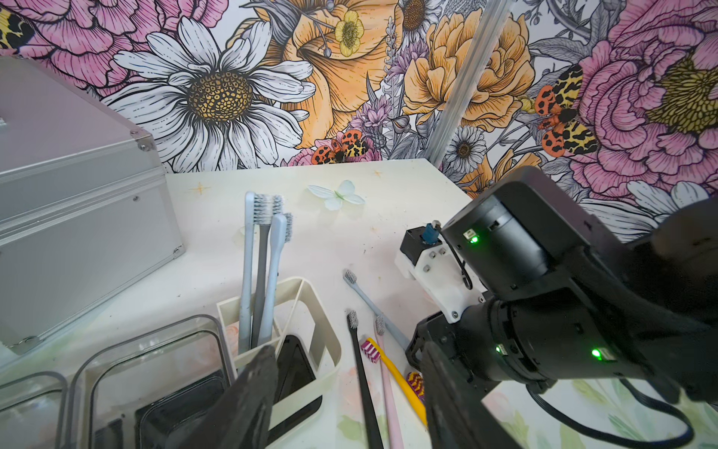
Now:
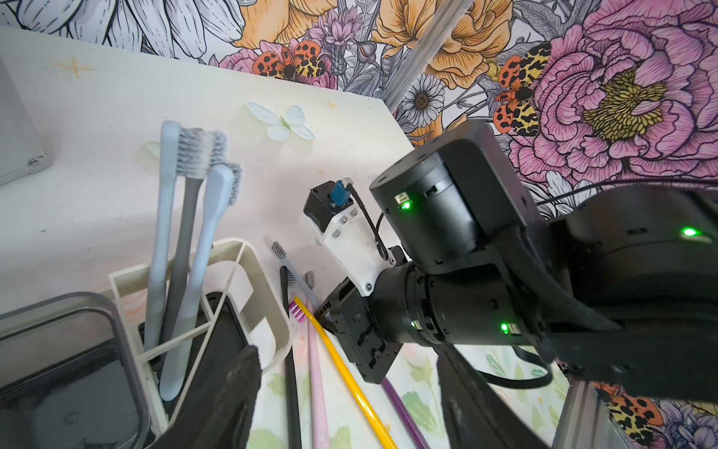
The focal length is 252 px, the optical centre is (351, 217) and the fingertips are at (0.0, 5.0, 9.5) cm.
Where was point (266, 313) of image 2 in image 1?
[326, 342]
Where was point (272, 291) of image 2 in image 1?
[330, 323]
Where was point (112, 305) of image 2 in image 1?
[218, 324]
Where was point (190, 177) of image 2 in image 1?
[262, 223]
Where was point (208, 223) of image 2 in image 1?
[273, 255]
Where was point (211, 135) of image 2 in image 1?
[272, 196]
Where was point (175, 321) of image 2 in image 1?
[257, 342]
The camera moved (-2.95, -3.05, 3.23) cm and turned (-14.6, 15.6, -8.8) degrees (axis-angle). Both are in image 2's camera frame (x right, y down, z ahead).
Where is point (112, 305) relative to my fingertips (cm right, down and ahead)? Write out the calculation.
In image 1: (218, 324)
Lens distortion: small
With the camera's turn undone = (218, 324) rotated by (14.6, -15.6, 8.8) degrees = (114, 239)
Shift in y = 239 - 305 = -66 px
Pixels from centre = 239 - 217 = 22 px
Depth = (focal length × move down - pixels from centre × move ahead) / shift = (252 × (-3.05) - 22 × 3.23) / (-66) = (-768.6 - 71.06) / (-66) = -839.66 / (-66) = 12.7 cm
Right of the camera ≈ -12.0 cm
Down from the camera ≈ 4.2 cm
Offset = (right, down, depth) - fingertips = (-12.0, 4.2, 12.7) - (0.0, 5.0, 9.5) = (-12.0, -0.8, 3.2) cm
Between the fingers? no
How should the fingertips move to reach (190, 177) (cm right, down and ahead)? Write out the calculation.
In image 1: (262, 223)
Lens distortion: small
With the camera's turn undone = (262, 223) rotated by (14.6, -15.6, 8.8) degrees = (174, 131)
Shift in y = 131 - 177 = -46 px
Pixels from centre = 131 - 217 = -86 px
Depth = (focal length × move down - pixels from centre × move ahead) / shift = (252 × (-3.05) - (-86) × 3.23) / (-46) = (-768.6 - (-277.78)) / (-46) = -490.82 / (-46) = 10.7 cm
Right of the camera = (x - centre x) × depth / focal length = (190 - 351) × 10.7 / 252 = -6.8 cm
Down from the camera = (y - centre y) × depth / focal length = (177 - 217) × 10.7 / 252 = -1.7 cm
Offset = (right, down, depth) - fingertips = (-6.8, -1.7, 10.7) - (0.0, 5.0, 9.5) = (-6.8, -6.7, 1.2) cm
Between the fingers? no
